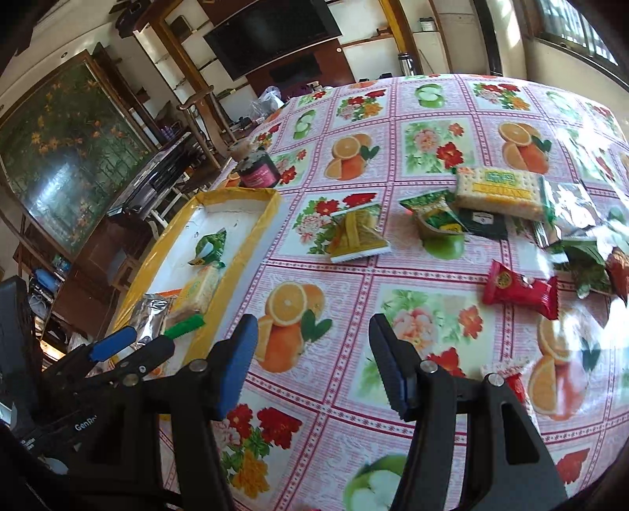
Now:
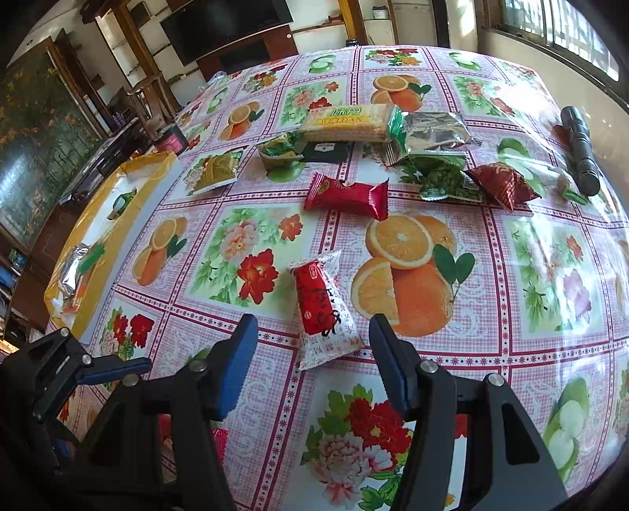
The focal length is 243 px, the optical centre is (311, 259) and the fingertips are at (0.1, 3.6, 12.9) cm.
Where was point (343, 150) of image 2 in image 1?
[502, 225]
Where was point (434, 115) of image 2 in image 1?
[567, 187]
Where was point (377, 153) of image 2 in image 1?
[527, 229]
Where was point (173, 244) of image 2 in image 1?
[310, 323]
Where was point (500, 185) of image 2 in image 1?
[624, 281]
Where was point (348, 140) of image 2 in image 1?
[506, 213]
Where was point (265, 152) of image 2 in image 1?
[427, 221]
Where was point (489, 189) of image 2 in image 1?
[616, 284]
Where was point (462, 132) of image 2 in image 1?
[592, 212]
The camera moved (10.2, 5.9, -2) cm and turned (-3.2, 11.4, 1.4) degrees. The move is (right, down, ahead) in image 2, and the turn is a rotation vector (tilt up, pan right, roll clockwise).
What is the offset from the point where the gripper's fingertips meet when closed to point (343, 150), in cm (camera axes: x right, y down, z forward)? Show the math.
In image 1: (502, 225)
Lens distortion: too large to triangulate
Estimated depth ≈ 21.3 cm
Right of the camera ≈ 2.9 cm
Down from the camera ≈ -10.4 cm
Offset = (right, down, depth) − fingertips = (2.9, -10.4, 21.3) − (0.1, 3.6, 12.9) = (2.8, -14.0, 8.4) cm
If I closed now, would that point be between the fingertips? no
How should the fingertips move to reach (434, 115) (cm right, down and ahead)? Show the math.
In image 1: (567, 187)
Lens distortion: large, but it mostly cancels out here
Corrected for the turn = (567, 187) rotated by (3.2, -11.4, -1.4) degrees = (483, 180)
Shift in y = 180 − 115 = 65 px
Pixels from centre = 180 − 259 = -79 px
Depth = (focal length × move down − pixels from centre × move ahead) ÷ shift = (243 × 5.9 − (-79) × (-2)) ÷ 65 = (1433.7 − 158) ÷ 65 = 1275.7 ÷ 65 = 19.6 cm
Right of the camera ≈ 12.8 cm
Down from the camera ≈ -15.0 cm
Offset = (right, down, depth) − fingertips = (12.8, -15.0, 19.6) − (0.1, 3.6, 12.9) = (12.7, -18.6, 6.7) cm
If I closed now, would that point be between the fingertips? no
